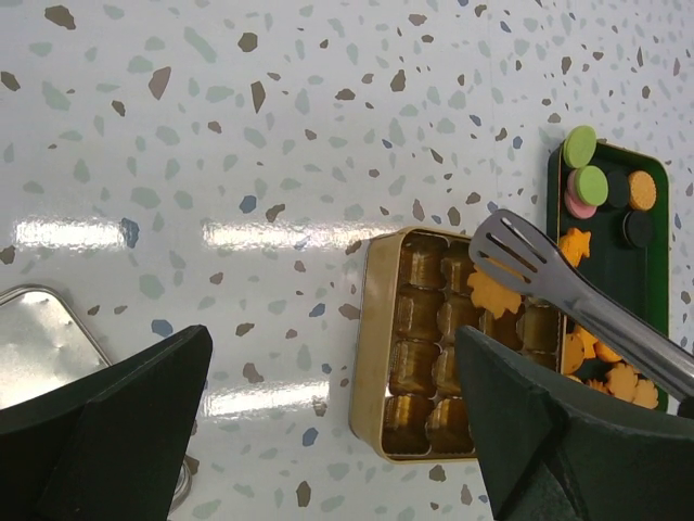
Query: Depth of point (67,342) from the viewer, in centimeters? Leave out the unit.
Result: 28.4
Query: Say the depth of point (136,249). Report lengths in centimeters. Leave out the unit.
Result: 30.5
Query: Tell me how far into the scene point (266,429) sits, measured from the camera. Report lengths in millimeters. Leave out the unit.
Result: 333
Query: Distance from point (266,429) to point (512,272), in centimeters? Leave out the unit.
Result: 22.1
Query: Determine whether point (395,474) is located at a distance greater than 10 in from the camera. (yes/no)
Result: Yes
